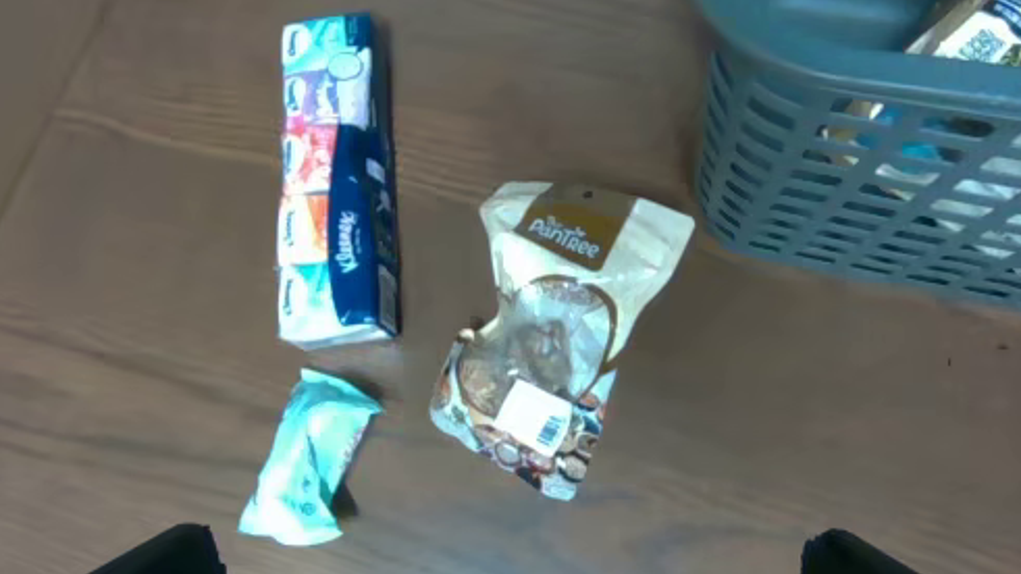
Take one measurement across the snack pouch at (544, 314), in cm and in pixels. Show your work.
Physical size ~ 20.6 cm
Edges: (483, 453), (600, 189)
Size in the image = sqrt((600 - 483)**2 + (453 - 189)**2) = 289 px
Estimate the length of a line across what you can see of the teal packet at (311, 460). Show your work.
Physical size ~ 11.8 cm
Edges: (284, 544), (339, 378)
Size in the image = sqrt((339 - 284)**2 + (544 - 378)**2) = 175 px
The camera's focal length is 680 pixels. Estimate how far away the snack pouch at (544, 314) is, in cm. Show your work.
Distance = focal length * physical size / size in the image = 680 * 20.6 / 289 = 48.5 cm
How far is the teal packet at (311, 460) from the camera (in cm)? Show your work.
Distance = focal length * physical size / size in the image = 680 * 11.8 / 175 = 45.9 cm
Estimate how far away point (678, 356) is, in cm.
49.4
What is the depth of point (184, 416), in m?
0.52
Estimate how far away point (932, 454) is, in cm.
45.9
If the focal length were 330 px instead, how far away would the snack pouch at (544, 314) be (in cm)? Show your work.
Distance = focal length * physical size / size in the image = 330 * 20.6 / 289 = 23.5 cm
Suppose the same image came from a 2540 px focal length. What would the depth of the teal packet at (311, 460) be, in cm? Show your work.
Distance = focal length * physical size / size in the image = 2540 * 11.8 / 175 = 171.3 cm
